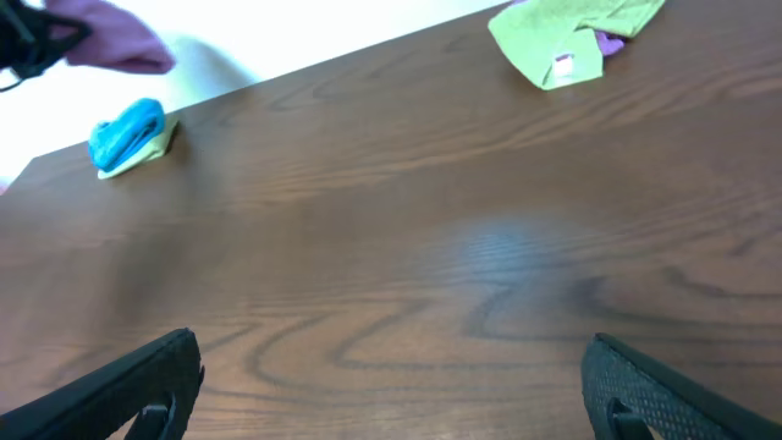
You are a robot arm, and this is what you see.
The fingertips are 26.0 cm off the table.
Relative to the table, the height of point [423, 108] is 0.0 cm.
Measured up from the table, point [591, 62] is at 1.9 cm.
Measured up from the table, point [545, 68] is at 2.8 cm.
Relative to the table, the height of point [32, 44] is 25.6 cm.
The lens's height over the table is 35.1 cm.
